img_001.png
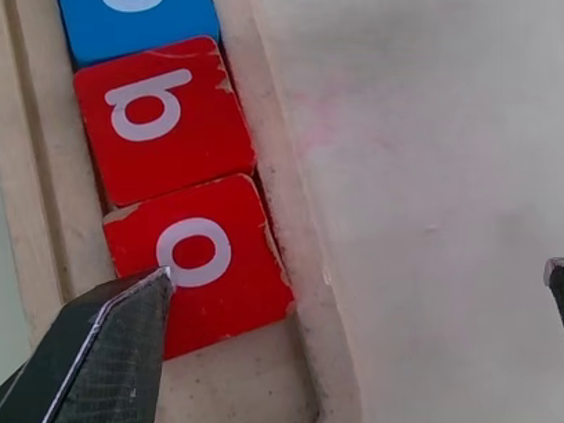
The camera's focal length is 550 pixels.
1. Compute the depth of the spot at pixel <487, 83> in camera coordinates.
126mm
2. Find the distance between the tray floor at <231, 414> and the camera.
103mm
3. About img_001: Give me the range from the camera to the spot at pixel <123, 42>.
115mm
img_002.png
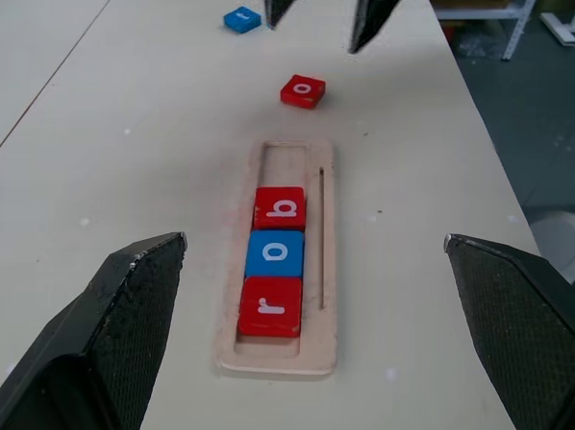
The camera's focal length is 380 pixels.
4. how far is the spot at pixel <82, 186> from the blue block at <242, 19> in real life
241mm
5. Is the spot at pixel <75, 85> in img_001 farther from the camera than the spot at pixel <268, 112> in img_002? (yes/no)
no
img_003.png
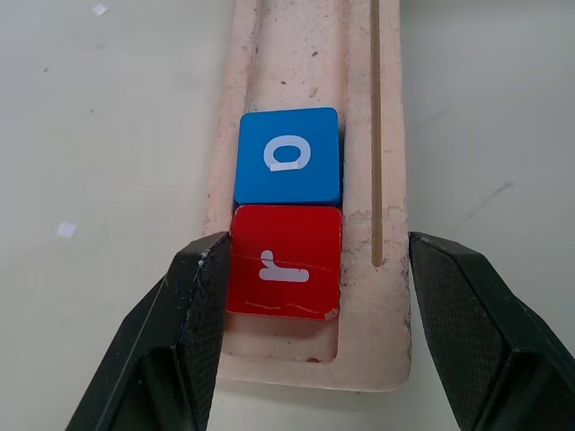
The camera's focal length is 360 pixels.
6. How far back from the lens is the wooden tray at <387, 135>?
108mm
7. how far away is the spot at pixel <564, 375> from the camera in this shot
55mm
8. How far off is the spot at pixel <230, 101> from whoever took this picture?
125mm
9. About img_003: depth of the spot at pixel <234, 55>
131mm
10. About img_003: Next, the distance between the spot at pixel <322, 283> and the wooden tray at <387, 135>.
49mm
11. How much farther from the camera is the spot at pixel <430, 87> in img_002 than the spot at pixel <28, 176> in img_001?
207mm
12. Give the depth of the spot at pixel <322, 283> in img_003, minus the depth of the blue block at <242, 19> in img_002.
-286mm
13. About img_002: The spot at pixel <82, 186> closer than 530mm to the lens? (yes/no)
yes
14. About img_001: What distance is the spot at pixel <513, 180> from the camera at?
119mm
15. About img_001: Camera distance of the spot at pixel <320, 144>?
119mm
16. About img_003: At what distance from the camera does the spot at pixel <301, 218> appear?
104mm
